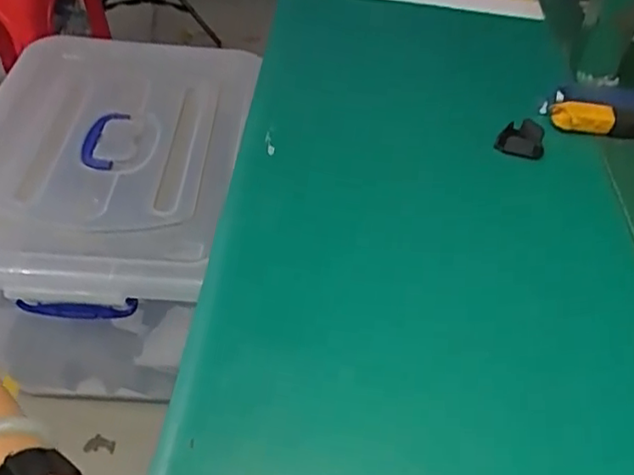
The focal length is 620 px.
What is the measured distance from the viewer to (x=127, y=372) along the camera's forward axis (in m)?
1.054

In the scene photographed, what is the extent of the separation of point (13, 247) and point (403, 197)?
613 millimetres

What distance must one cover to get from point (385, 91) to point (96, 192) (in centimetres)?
47.5

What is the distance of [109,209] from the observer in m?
0.943

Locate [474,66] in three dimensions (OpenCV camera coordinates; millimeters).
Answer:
(214, -232, 835)

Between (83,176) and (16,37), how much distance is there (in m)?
0.641

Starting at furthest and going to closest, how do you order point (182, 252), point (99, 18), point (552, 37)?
1. point (99, 18)
2. point (182, 252)
3. point (552, 37)

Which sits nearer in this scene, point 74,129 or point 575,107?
point 575,107

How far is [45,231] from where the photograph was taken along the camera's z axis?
2.942ft

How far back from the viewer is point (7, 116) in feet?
3.342

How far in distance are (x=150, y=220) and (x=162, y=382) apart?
1.101ft

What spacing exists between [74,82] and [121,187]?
0.248 metres

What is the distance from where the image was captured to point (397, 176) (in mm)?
1067

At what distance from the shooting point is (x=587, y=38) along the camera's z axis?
0.610 meters

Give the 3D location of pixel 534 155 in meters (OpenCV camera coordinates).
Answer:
(0.182, -0.069, 0.516)

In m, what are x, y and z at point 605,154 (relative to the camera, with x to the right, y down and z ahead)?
(0.243, -0.070, 0.518)

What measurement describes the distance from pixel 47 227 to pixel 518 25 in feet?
2.316

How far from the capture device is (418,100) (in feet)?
2.951

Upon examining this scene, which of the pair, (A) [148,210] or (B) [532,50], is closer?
(B) [532,50]

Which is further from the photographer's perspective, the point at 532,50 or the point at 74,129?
the point at 74,129

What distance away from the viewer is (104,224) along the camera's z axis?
0.921 metres

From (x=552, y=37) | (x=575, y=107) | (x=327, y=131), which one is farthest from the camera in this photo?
(x=327, y=131)

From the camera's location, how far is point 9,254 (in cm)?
84.4
